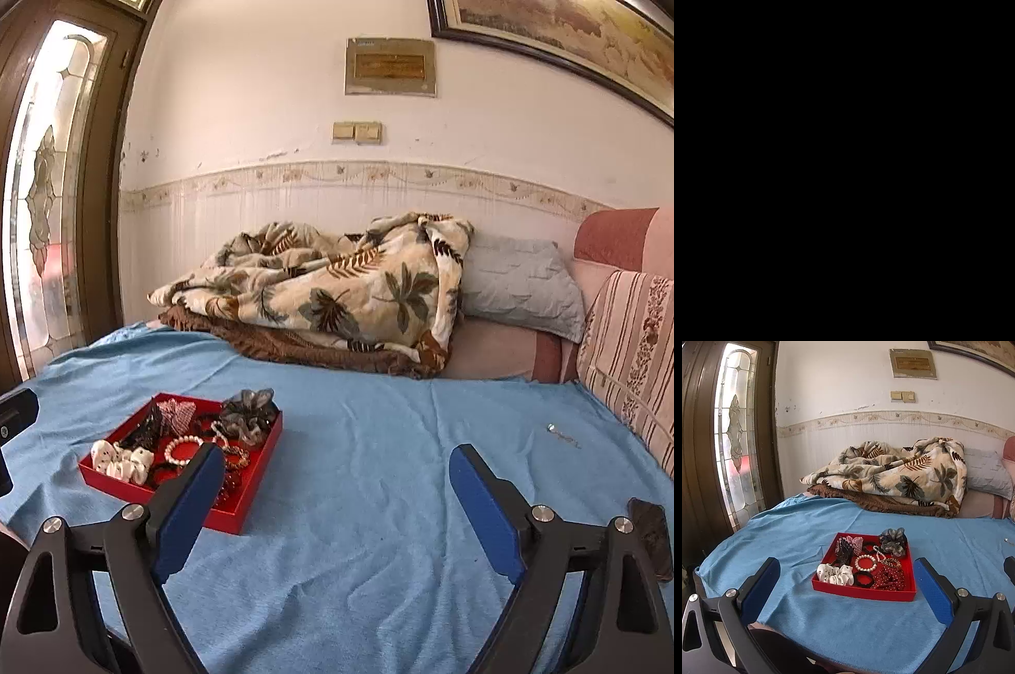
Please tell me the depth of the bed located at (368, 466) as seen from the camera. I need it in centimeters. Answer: around 42.9 cm
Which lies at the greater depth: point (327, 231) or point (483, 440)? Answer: point (327, 231)
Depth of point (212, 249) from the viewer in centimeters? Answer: around 117.3 cm
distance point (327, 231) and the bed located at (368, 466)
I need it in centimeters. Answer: around 84.9 cm
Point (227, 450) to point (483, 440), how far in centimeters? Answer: around 42.2 cm
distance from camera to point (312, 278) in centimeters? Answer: around 80.0 cm
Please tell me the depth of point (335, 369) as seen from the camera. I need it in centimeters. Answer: around 77.7 cm
